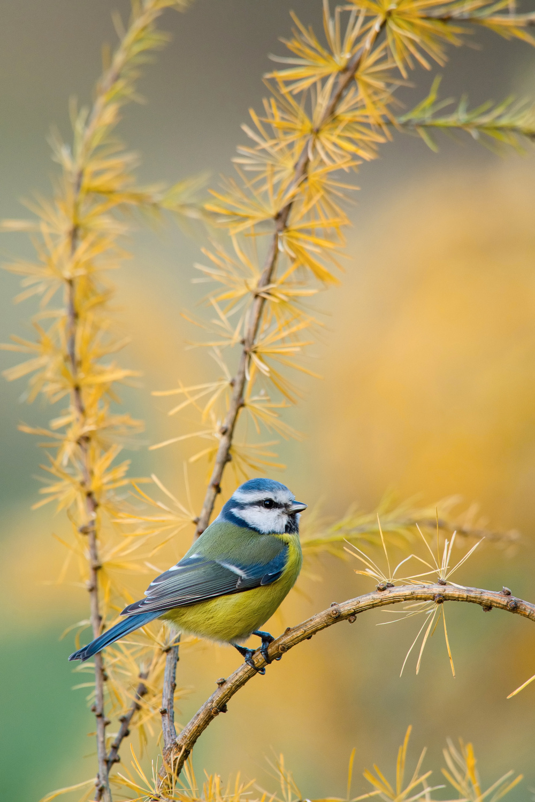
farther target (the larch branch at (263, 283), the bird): the bird
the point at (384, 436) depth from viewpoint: 52.3 cm
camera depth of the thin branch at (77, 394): 37.0 cm
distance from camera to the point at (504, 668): 48.4 cm
